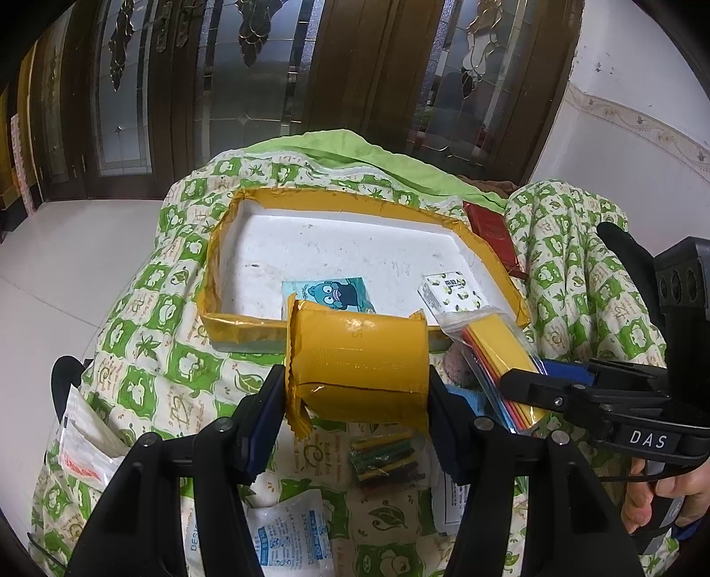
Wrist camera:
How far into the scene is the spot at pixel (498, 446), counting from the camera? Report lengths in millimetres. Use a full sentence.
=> From where the picture was taken, the spot at pixel (498, 446) is about 63 millimetres away.
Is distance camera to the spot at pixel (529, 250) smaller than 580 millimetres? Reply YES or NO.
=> YES.
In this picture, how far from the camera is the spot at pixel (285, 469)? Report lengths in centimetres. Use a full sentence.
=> The estimated depth of the spot at pixel (285, 469) from the camera is 14.4 centimetres.
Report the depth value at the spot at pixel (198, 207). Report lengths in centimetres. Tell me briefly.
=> The depth of the spot at pixel (198, 207) is 30.9 centimetres.
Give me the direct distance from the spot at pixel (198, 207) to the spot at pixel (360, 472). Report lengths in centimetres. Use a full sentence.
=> The distance of the spot at pixel (198, 207) from the spot at pixel (360, 472) is about 35.4 centimetres.
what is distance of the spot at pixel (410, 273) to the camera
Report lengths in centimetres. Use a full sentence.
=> The estimated depth of the spot at pixel (410, 273) from the camera is 29.9 centimetres.
